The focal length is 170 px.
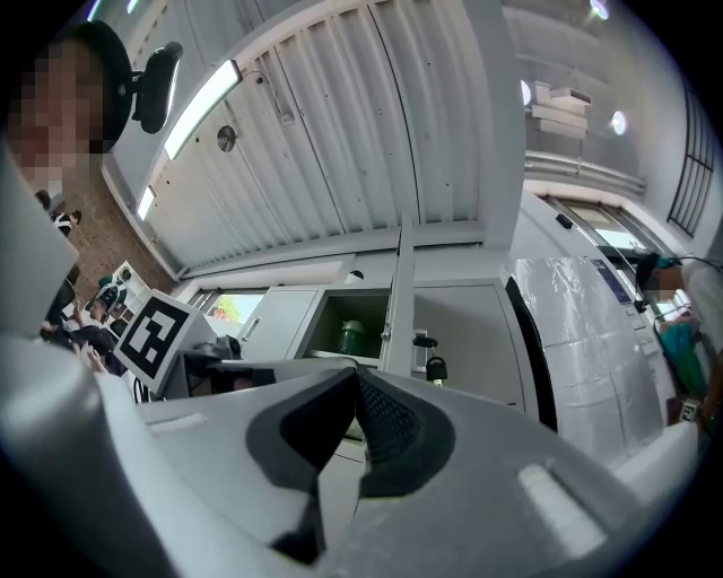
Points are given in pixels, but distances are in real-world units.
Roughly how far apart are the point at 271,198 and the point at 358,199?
2.959ft

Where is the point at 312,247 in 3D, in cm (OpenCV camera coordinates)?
(-45.2, -38.8, 167.6)

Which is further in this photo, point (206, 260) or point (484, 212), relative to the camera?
point (206, 260)

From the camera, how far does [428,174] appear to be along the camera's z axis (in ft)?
3.588

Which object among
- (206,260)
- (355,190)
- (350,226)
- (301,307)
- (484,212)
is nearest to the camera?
(301,307)

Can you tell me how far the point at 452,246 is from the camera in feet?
4.115

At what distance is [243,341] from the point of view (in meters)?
0.544

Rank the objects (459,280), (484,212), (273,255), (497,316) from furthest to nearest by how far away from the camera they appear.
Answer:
(273,255)
(484,212)
(459,280)
(497,316)

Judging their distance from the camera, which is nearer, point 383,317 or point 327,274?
point 383,317

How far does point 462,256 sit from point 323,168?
4.250 ft

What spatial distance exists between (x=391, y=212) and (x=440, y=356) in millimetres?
1321

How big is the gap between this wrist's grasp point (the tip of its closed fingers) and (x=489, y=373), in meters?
0.348

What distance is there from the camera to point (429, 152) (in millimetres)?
981

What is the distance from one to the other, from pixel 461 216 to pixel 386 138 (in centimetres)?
84.9

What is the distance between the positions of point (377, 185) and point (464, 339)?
1.301 metres

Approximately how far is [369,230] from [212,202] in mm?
2041

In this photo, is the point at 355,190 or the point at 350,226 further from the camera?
the point at 350,226

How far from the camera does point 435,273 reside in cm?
111.1

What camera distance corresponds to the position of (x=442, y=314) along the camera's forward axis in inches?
16.14

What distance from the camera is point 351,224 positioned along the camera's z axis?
156.5 centimetres

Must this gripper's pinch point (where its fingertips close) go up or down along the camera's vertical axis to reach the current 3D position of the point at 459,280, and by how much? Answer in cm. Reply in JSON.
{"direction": "up", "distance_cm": 7.0}

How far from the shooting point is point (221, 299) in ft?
8.212

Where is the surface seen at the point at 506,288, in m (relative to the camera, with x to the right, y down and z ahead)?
(0.490, 0.007, 0.457)

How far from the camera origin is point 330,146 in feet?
3.594

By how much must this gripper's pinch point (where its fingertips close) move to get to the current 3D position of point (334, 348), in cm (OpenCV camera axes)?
(-7.6, 17.9, 50.8)

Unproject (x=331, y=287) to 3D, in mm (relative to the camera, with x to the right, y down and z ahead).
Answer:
(-93, 4, 617)

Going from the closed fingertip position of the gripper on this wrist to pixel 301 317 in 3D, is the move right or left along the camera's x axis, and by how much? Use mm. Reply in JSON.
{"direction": "left", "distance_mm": 179}
